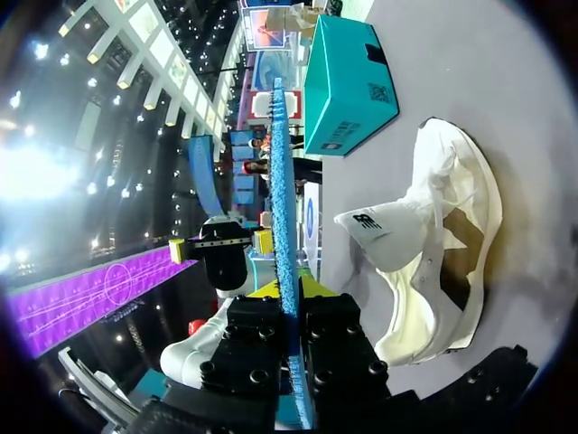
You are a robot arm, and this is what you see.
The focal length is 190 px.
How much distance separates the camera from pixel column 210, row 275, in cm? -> I'd say 26.7 cm.
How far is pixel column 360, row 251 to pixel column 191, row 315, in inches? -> I get 316.5 in.
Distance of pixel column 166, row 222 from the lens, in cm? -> 605.5 cm or so.
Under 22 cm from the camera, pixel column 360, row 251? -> No.
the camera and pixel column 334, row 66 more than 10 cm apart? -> Yes.
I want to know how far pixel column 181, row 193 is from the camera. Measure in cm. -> Roughly 686.4 cm.
